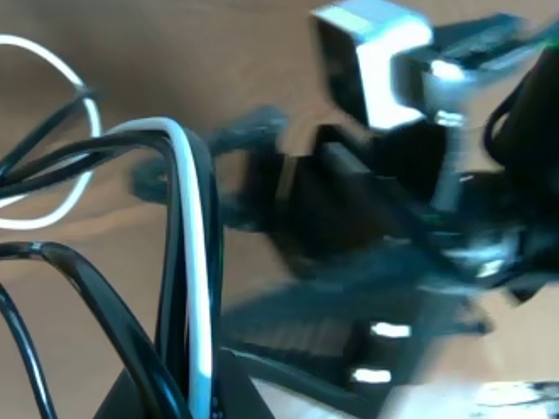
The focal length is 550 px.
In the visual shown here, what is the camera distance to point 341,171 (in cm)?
23.2

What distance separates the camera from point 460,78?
0.616 feet

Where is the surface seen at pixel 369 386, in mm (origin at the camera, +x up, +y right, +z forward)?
(-57, 28, 187)

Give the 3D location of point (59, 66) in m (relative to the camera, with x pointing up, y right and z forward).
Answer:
(0.119, -0.183, 0.432)

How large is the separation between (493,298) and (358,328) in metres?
0.824

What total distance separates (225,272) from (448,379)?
1.514 feet

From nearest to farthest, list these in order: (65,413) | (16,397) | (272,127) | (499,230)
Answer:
(499,230)
(272,127)
(16,397)
(65,413)

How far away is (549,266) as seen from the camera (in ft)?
0.843

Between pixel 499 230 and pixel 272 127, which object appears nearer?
pixel 499 230

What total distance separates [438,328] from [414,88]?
0.078m

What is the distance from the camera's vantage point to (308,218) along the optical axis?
24.8 cm

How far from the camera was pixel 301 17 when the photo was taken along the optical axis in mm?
782

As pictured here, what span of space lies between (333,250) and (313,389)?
61 mm

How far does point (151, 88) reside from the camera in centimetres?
51.0

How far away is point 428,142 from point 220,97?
1.353 ft

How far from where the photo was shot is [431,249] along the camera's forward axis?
7.39 inches

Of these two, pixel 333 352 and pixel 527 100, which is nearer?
pixel 333 352

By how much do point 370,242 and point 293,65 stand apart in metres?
0.563

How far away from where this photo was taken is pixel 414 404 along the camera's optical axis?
744 millimetres

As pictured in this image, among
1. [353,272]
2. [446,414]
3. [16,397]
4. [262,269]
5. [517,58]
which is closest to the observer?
[353,272]

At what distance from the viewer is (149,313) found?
0.444 meters

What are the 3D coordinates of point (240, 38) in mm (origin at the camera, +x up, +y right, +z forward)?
(205, -48, 650)

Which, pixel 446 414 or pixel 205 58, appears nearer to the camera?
pixel 205 58
